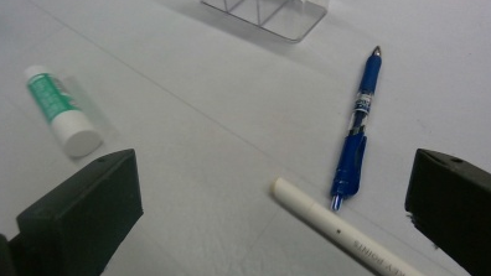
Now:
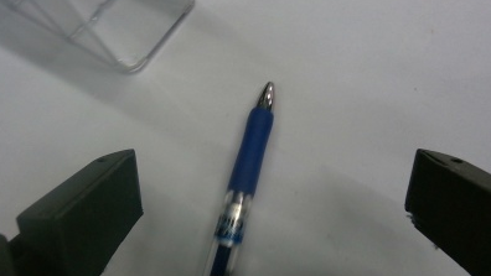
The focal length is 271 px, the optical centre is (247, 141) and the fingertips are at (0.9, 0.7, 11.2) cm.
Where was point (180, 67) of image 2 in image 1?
[322, 41]
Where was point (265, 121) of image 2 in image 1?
[378, 62]
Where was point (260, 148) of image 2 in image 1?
[375, 77]
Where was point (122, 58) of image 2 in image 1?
[288, 36]
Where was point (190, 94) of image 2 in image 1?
[329, 53]
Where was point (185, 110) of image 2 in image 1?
[327, 60]
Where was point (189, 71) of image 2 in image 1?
[327, 42]
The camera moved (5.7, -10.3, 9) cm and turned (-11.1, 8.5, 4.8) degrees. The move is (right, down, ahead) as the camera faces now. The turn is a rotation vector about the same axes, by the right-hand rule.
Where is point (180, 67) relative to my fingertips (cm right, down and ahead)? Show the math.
Match in image 1: (322, 41)
Lens distortion: small
Corrected for the turn = (322, 41) rotated by (11.1, -8.5, -4.8) degrees = (274, -25)
Disparity in x = 274 - 180 = 94 px
Pixels from centre = 274 - 247 = 27 px
Depth = (focal length * move right - pixels from centre * move ahead) / disparity = (271 * 5.7 - 27 * 9) / 94 = (1544.7 - 243) / 94 = 1301.7 / 94 = 13.8 cm
Right of the camera = (x - centre x) * depth / focal length = (180 - 247) * 13.8 / 271 = -3.4 cm
Down from the camera = (y - centre y) * depth / focal length = (67 - 141) * 13.8 / 271 = -3.8 cm
Offset = (right, down, depth) - fingertips = (-3.4, -3.8, 13.8) - (0.9, 0.7, 11.2) = (-4.3, -4.5, 2.6) cm
Would closing now pinch that exact spot? no
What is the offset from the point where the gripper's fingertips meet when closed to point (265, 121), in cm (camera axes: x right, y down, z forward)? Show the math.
Match in image 1: (378, 62)
Lens distortion: small
Corrected for the turn = (378, 62) rotated by (11.1, -8.5, -4.8) degrees = (330, -2)
Disparity in y = -2 - 121 = -123 px
Pixels from centre = -2 - 141 = -143 px
Depth = (focal length * move down - pixels from centre * move ahead) / disparity = (271 * (-10.3) - (-143) * 9) / (-123) = (-2791.3 - (-1287)) / (-123) = -1504.3 / (-123) = 12.2 cm
Right of the camera = (x - centre x) * depth / focal length = (265 - 247) * 12.2 / 271 = 0.8 cm
Down from the camera = (y - centre y) * depth / focal length = (121 - 141) * 12.2 / 271 = -0.9 cm
Offset = (right, down, depth) - fingertips = (0.8, -0.9, 12.2) - (0.9, 0.7, 11.2) = (-0.1, -1.6, 1.0) cm
Would closing now pinch that exact spot? maybe
